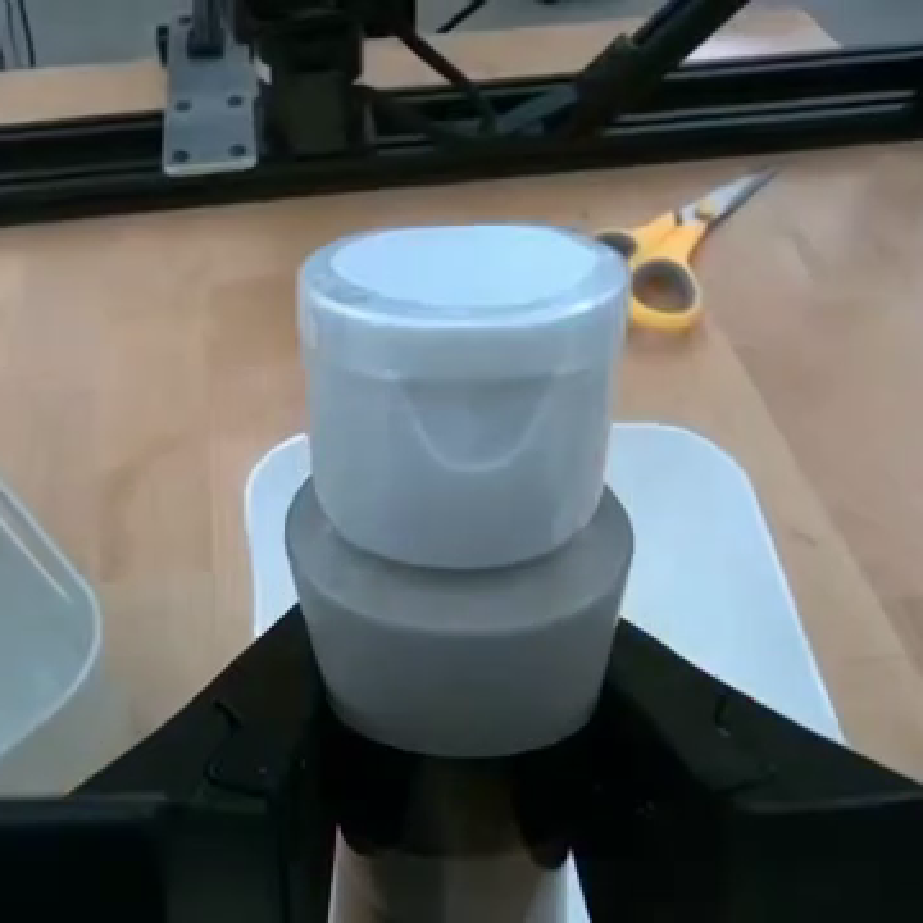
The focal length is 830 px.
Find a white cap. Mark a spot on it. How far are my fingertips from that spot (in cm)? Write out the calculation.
Where the fingertips would meet: pixel (430, 615), depth: about 11.0 cm
White cap: pixel (462, 324), depth: about 5.2 cm
Ahead = object depth - fingertip depth = 5.2 - 11.0 = -5.8 cm
Right of the fingertips: about -0.3 cm
Down from the fingertips: about -2.8 cm
Distance = sqrt(ahead^2 + right^2 + down^2) = sqrt((-5.8)^2 + (-0.3)^2 + (-2.8)^2) = 6.4 cm
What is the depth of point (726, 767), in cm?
6.1
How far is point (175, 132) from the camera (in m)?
0.455
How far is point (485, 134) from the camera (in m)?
0.446
